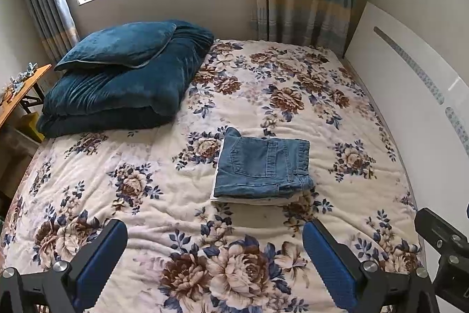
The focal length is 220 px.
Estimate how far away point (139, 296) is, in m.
0.482
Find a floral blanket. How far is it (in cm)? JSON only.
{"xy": [211, 288], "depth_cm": 49.4}
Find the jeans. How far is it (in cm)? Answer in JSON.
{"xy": [253, 167], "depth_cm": 62.1}
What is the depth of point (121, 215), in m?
0.639
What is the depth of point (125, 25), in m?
0.950
